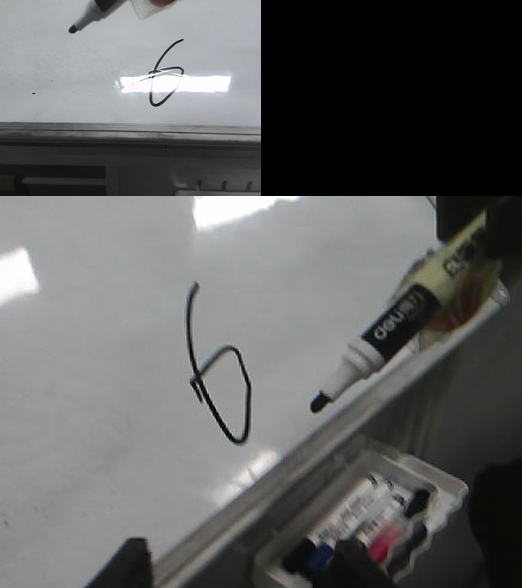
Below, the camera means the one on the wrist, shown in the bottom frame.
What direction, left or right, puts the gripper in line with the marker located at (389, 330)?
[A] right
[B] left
A
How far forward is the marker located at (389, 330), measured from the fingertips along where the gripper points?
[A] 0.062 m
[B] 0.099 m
B
